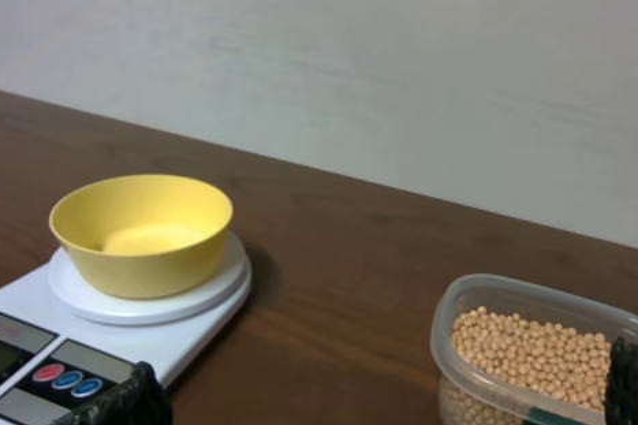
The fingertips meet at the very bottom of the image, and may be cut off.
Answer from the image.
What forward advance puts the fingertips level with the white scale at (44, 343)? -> 6.2 in
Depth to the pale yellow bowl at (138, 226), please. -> 14.3 in
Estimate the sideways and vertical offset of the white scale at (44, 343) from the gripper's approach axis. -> Left 8.3 in, then down 4.1 in
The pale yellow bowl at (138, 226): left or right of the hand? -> Left
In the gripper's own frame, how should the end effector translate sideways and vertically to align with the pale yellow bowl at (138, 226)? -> Left 7.7 in, then down 2.6 in
